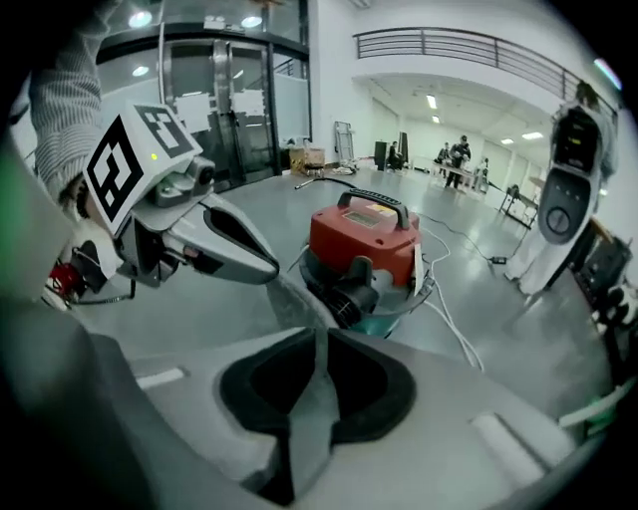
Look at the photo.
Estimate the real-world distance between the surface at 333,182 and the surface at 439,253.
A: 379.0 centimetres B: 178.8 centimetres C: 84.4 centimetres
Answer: B
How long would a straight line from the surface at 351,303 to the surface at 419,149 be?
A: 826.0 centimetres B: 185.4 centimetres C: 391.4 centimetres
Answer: A
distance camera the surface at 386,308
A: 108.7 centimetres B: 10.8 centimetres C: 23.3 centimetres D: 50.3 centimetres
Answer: C
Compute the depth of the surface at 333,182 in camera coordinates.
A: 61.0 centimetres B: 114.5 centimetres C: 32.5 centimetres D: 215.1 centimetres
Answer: D
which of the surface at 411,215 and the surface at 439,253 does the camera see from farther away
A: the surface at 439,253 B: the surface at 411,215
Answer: A
